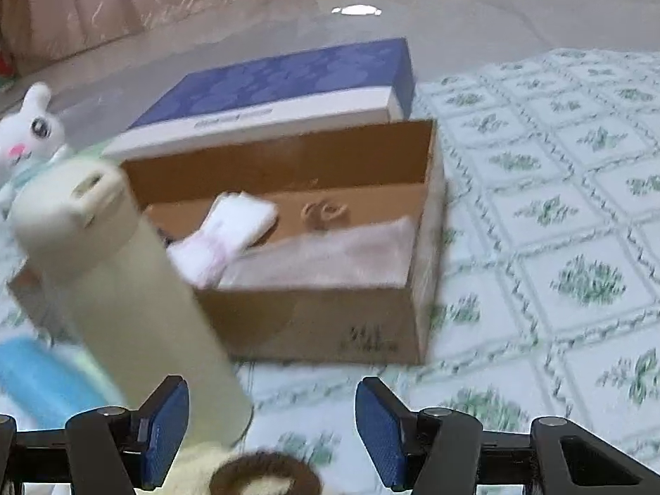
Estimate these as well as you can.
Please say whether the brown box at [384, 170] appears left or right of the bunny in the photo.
Right

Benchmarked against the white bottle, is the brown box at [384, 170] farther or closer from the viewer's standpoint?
Farther

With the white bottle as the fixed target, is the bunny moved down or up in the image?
Down

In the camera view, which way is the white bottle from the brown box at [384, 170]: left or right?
Left

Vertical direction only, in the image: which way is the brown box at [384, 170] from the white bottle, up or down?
Up

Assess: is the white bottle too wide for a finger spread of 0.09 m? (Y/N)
N

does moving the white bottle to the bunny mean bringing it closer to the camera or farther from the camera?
Farther

